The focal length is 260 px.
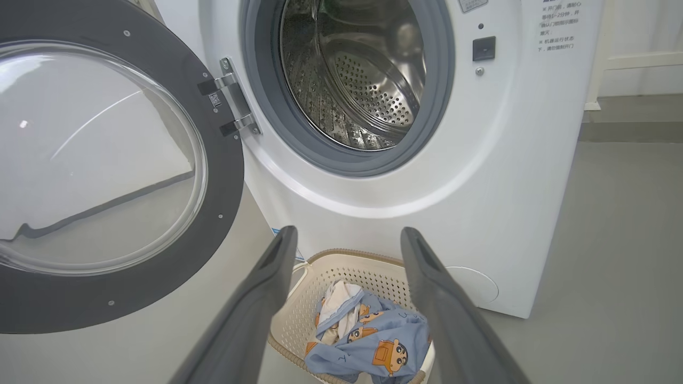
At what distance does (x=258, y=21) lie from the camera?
0.394 meters

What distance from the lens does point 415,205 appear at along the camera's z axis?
43.2cm

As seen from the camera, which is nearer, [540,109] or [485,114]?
[540,109]

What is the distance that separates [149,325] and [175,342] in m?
0.139

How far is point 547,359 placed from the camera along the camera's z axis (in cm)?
42.1

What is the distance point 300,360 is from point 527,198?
0.386 meters

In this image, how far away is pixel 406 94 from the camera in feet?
2.223

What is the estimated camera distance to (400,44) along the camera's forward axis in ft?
2.044

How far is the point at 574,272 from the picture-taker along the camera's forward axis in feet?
1.727

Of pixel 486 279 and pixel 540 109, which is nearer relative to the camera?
pixel 540 109

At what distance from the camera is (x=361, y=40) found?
2.171 feet

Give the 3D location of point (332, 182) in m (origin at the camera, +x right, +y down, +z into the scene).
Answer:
(-0.011, -0.055, 0.510)

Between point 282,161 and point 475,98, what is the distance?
0.365m

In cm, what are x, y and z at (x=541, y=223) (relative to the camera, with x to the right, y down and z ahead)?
(26.7, 1.7, 33.9)

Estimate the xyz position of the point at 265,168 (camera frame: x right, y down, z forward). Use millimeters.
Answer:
(-153, -88, 561)

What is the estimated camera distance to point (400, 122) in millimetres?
727

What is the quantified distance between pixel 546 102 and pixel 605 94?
3.606 feet

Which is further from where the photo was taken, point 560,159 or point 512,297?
point 512,297

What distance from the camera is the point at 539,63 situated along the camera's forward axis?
0.247m

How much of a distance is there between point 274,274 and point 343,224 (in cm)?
45.9

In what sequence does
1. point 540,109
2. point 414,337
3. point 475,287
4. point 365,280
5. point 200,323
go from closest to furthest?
point 540,109
point 414,337
point 475,287
point 365,280
point 200,323

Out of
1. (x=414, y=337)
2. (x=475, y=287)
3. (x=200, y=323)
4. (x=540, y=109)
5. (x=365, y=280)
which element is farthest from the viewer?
(x=200, y=323)

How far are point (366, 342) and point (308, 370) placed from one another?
95mm
